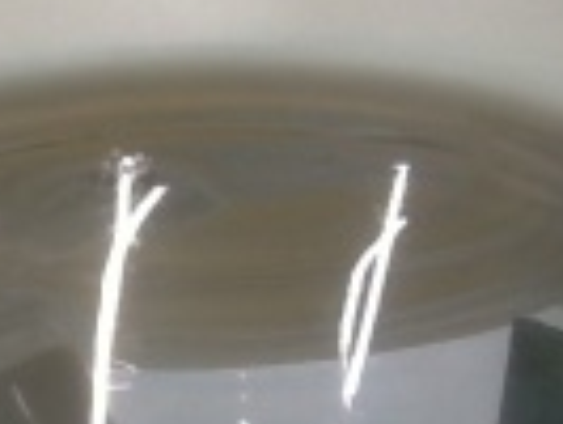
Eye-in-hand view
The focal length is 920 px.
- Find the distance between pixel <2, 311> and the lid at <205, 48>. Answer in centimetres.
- About 2.7 centimetres, straight-line.
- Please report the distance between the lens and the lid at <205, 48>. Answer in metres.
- Looks like 0.066 metres.
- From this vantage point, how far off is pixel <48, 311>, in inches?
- Depth: 2.9 inches.
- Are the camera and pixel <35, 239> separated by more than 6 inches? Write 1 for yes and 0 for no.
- 0
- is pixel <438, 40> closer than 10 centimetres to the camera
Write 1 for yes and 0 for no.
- 1
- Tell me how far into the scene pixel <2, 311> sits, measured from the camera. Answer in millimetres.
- Its depth is about 73 millimetres.
